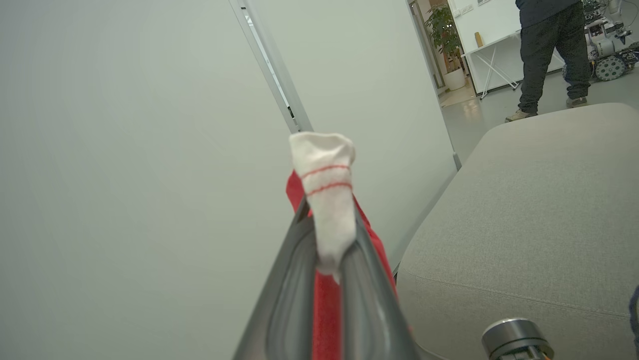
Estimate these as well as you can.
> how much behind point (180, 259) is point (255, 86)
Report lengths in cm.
about 15.3 cm
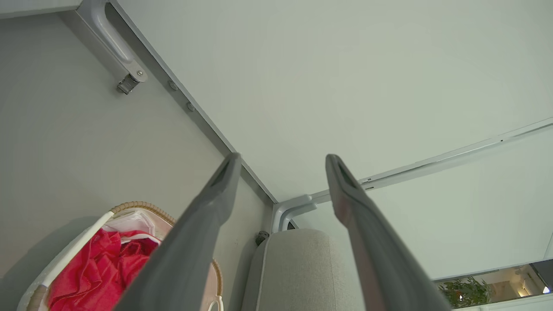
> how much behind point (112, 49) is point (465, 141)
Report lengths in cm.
about 20.4 cm
